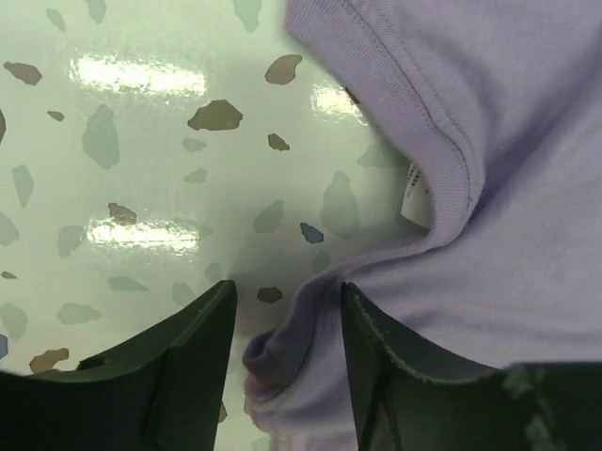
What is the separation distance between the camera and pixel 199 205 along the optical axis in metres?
0.141

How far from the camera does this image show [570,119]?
5.44 inches

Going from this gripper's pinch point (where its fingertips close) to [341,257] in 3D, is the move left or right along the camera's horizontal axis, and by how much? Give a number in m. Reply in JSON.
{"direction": "right", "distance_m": 0.023}

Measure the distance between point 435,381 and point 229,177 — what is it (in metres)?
0.112

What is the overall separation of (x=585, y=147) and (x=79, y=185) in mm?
194

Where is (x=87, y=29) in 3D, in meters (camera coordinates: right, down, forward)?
(-0.073, -0.066, 0.121)

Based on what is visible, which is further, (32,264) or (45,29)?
(32,264)

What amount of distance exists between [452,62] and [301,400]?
0.494ft

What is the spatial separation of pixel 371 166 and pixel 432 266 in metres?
0.049

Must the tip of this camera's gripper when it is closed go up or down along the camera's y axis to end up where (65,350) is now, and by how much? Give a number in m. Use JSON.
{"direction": "down", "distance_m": 0.028}

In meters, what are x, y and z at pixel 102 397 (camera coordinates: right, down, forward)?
(-0.028, 0.023, 0.049)

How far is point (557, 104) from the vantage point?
139mm

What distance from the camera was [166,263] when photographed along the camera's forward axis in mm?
147

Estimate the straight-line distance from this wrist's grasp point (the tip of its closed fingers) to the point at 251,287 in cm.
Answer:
1.6

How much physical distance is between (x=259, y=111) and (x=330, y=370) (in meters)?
0.112

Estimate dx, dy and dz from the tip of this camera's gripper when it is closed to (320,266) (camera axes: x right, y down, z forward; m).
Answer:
(0.014, -0.009, 0.004)

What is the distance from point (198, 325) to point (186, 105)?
79 millimetres

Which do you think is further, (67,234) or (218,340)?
(67,234)

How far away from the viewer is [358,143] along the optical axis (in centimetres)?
13.9

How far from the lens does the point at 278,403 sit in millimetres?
161

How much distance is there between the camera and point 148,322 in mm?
154

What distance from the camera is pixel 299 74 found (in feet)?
0.427

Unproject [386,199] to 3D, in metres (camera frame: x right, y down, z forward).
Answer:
(0.031, -0.012, 0.146)

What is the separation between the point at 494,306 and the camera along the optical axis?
159mm

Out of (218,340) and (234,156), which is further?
(234,156)
